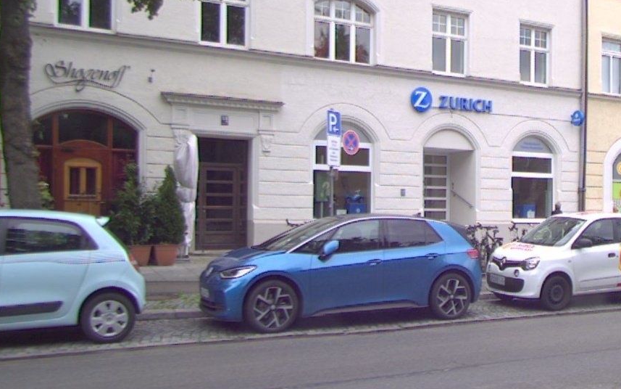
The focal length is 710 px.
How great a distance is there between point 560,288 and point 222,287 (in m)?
5.60

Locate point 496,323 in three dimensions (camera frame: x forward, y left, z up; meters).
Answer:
(9.71, -2.60, -1.73)

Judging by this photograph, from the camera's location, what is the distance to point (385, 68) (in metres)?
21.2

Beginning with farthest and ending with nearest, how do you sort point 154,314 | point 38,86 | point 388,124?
point 388,124 → point 38,86 → point 154,314

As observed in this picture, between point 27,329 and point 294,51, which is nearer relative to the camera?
point 27,329

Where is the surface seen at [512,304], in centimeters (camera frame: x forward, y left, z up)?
(1135, -332, -174)

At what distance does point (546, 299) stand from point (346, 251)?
3735 mm

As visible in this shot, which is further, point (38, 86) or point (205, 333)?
point (38, 86)

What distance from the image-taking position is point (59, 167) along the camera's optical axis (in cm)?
1847

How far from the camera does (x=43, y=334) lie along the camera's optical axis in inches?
379

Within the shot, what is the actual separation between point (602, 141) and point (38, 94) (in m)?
17.7

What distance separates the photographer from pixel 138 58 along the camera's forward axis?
1893cm

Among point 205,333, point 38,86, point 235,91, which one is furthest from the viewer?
point 235,91

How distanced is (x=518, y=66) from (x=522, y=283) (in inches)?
687

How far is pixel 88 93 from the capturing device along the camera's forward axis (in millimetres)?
18529

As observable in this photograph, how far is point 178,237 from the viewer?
17.4 meters

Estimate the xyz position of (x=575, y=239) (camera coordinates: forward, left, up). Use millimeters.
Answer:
(11410, -4437, -717)

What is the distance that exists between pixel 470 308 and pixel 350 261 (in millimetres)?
2366

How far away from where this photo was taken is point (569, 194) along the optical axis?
77.4ft

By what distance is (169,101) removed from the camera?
19152mm

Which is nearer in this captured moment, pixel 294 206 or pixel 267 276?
pixel 267 276

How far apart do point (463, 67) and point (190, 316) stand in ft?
46.5

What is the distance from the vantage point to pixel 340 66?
818 inches
